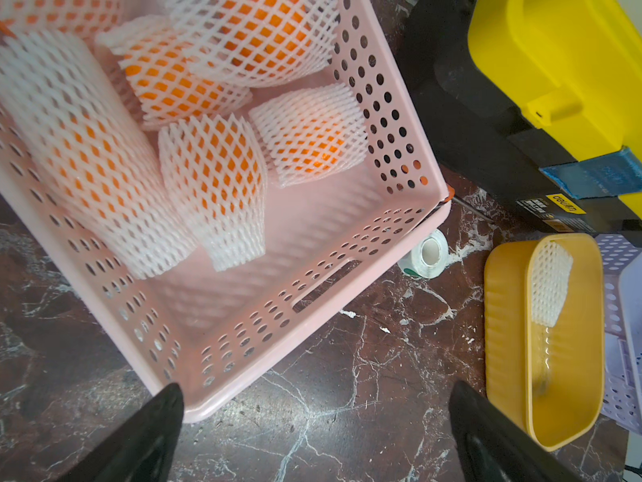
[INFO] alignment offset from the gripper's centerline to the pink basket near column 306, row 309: left 0.7 cm, down 4.2 cm
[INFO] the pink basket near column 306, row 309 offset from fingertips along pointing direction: 9.2 cm
